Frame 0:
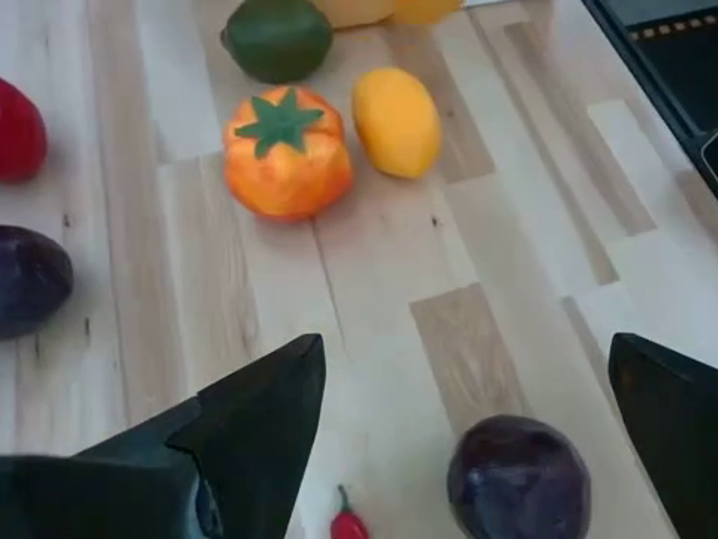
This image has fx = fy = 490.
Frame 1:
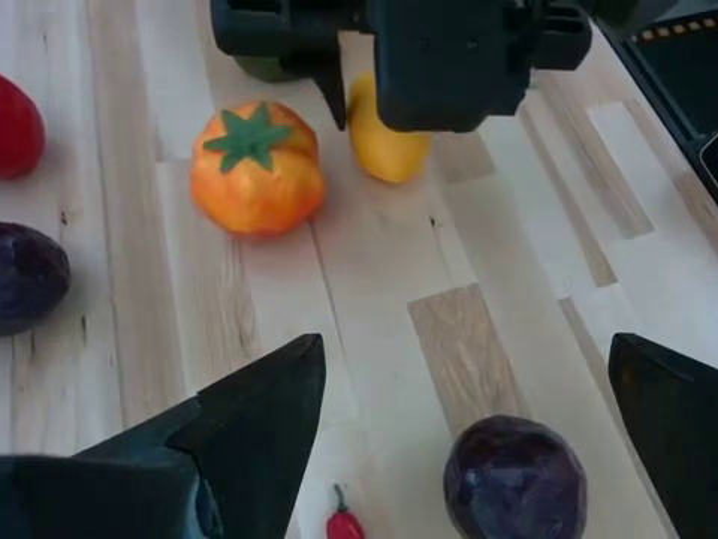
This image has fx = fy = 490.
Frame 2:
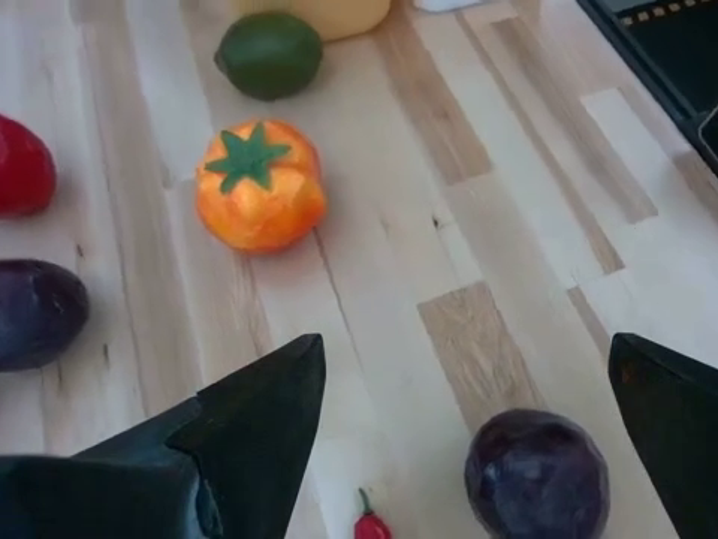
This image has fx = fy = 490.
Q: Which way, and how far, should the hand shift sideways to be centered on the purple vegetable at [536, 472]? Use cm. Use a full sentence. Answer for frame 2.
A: The lateral move that lines the hand up with the purple vegetable at [536, 472] is 3.7cm to the right.
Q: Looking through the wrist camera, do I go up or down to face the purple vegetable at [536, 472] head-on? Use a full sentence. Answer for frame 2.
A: From the wrist cam's viewpoint, getting the tool on the purple vegetable at [536, 472] means going down.
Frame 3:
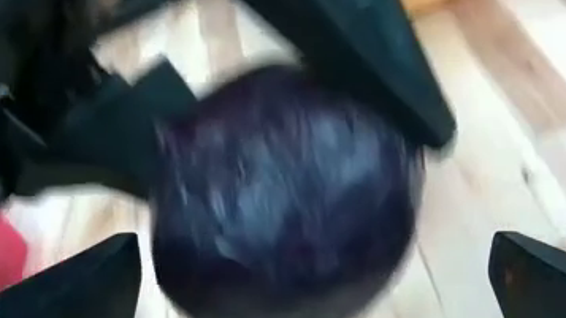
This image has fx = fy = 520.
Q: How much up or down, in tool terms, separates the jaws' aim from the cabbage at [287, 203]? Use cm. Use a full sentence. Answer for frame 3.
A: For the arm to point straight at the cabbage at [287, 203], its up/down shift in the gripper's own frame is 2.0cm up.
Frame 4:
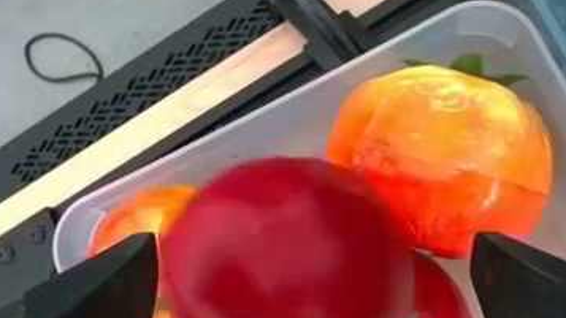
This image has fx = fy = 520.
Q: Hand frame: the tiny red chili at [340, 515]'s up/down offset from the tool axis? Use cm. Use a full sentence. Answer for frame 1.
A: Viewed through the wrist-mounted camera, the tiny red chili at [340, 515] is displaced vertically from the gripper's boresight by 13.6cm down.
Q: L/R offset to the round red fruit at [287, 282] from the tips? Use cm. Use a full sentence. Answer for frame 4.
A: For the fingers to line up with the round red fruit at [287, 282], the hand should shift 0.6cm to the left.
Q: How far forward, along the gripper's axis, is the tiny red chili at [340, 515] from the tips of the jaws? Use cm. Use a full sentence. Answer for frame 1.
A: Along the gripper's pointing direction, the tiny red chili at [340, 515] lies ahead of the fingertips by 8.5cm.
